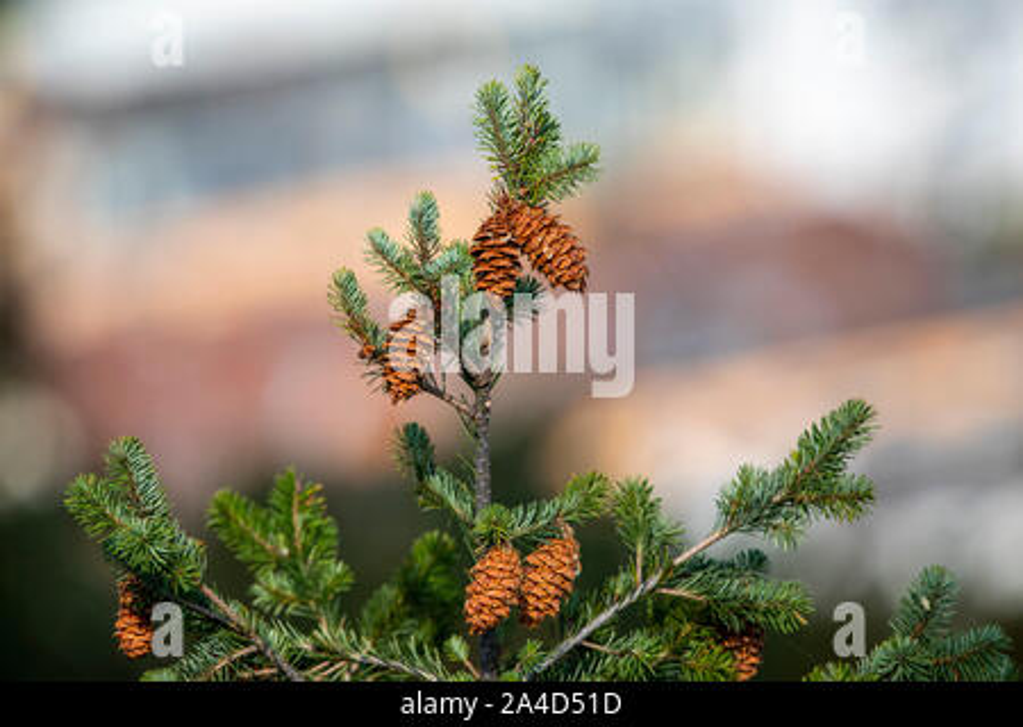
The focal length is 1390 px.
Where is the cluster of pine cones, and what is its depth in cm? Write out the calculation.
Location: (521, 582)
Edge pixels: (467, 612), (578, 553)
Apparent size = √((578 − 467)² + (612 − 553)²) = 126 px
Actual size ≈ 7.4 cm
Depth = focal length × actual size ÷ apparent size = 1390 × 7.4 ÷ 126 = 81.6 cm
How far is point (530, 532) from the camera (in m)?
0.830
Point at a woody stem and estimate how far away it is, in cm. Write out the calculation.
Location: (480, 503)
Edge pixels: (483, 382), (489, 678)
Apparent size = √((489 − 483)² + (678 − 382)²) = 296 px
Actual size ≈ 18.2 cm
Depth = focal length × actual size ÷ apparent size = 1390 × 18.2 ÷ 296 = 85.5 cm
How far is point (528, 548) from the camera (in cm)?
85.0
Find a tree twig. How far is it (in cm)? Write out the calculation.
Location: (621, 605)
Edge pixels: (524, 678), (728, 530)
Apparent size = √((728 − 524)² + (678 − 530)²) = 252 px
Actual size ≈ 15.1 cm
Depth = focal length × actual size ÷ apparent size = 1390 × 15.1 ÷ 252 = 83.3 cm
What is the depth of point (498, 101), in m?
0.837
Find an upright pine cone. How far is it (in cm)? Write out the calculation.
Location: (549, 578)
Edge pixels: (528, 625), (569, 528)
Apparent size = √((569 − 528)² + (625 − 528)²) = 105 px
Actual size ≈ 6.2 cm
Depth = focal length × actual size ÷ apparent size = 1390 × 6.2 ÷ 105 = 82.1 cm
